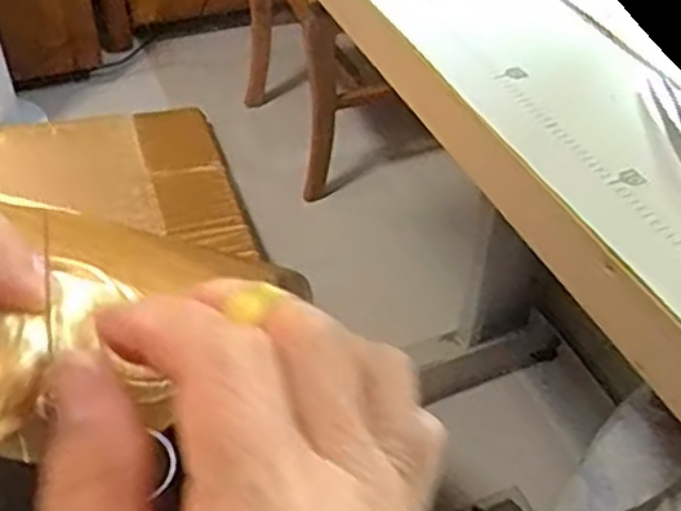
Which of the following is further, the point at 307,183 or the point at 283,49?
the point at 283,49

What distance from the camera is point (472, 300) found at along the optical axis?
112.9 cm

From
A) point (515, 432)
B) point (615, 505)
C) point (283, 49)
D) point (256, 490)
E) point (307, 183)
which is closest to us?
point (256, 490)

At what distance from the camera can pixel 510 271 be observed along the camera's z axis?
1102 mm

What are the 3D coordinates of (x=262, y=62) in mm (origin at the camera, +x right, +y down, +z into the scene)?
(-169, -418, 1719)

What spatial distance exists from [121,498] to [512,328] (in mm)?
1001

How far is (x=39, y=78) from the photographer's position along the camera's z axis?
66.09 inches

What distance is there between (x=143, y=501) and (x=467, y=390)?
3.565 feet

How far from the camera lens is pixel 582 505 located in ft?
1.620

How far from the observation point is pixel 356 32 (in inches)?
21.04

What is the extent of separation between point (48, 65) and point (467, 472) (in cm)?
117.1

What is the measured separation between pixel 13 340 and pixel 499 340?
0.993 meters

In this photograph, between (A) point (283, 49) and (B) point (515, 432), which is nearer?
(B) point (515, 432)

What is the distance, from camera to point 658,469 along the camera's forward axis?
47.3cm

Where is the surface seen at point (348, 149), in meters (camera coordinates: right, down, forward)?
(0.017, -0.211, 1.571)

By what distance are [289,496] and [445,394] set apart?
3.507 ft

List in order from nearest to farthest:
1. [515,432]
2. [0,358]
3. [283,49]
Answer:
1. [0,358]
2. [515,432]
3. [283,49]

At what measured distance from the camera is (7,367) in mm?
178

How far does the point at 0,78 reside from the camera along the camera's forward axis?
1499 mm

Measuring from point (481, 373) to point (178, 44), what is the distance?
1.101 meters

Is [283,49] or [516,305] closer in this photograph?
[516,305]

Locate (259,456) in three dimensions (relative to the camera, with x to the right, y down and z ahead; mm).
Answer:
(-15, 36, 143)

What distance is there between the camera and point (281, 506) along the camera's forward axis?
140mm
